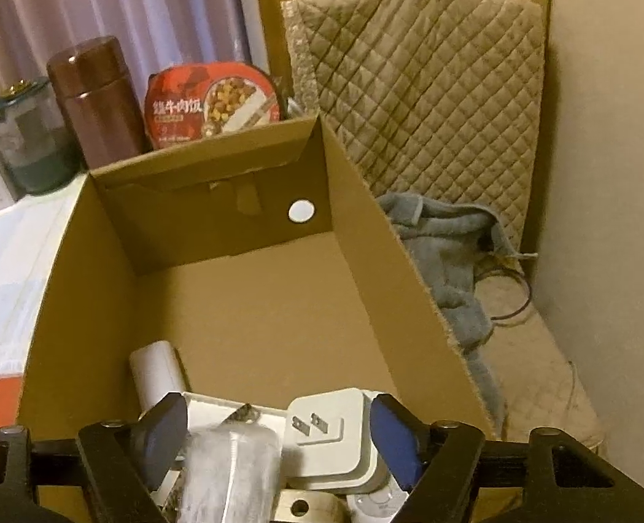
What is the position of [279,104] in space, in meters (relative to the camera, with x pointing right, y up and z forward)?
(-0.050, 0.196, 0.546)

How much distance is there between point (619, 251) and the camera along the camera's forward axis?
648 mm

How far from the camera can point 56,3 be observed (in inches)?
44.72

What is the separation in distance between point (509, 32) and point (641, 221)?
1.144ft

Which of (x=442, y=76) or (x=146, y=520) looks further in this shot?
(x=442, y=76)

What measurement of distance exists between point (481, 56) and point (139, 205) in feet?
1.793

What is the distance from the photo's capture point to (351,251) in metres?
0.398

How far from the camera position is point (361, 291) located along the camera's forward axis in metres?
0.383

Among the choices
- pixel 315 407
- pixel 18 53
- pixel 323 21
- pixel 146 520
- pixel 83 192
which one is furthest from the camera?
pixel 18 53

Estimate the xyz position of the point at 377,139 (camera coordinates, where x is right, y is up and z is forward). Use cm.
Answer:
(8.6, 18.5, 68.0)

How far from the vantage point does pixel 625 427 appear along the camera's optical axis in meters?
0.647

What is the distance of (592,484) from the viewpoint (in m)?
0.068

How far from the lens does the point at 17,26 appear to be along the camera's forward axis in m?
1.096

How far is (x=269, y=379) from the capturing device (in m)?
0.345

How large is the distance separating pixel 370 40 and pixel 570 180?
1.453 feet

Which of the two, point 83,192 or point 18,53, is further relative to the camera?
point 18,53

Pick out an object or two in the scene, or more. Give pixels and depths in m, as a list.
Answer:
- white plug (329,439): 0.249 m

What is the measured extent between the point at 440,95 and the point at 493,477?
67.1 cm
